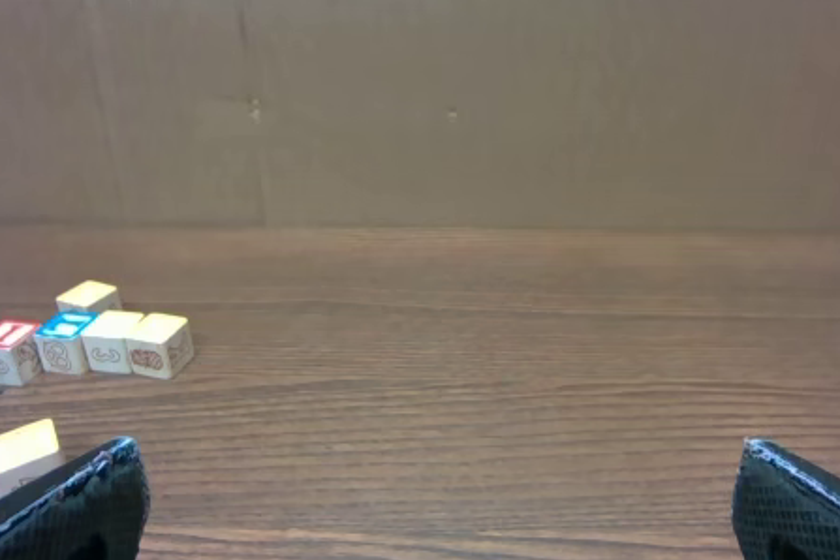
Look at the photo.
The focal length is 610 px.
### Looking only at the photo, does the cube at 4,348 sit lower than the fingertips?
No.

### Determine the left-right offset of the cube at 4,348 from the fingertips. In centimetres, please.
27.9 centimetres left or so.

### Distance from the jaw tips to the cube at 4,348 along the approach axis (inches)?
The cube at 4,348 is 10.0 inches ahead.

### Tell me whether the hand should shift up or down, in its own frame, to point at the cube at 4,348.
It's down.

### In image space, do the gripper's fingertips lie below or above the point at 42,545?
The gripper's fingertips appear above the point at 42,545 in the image.

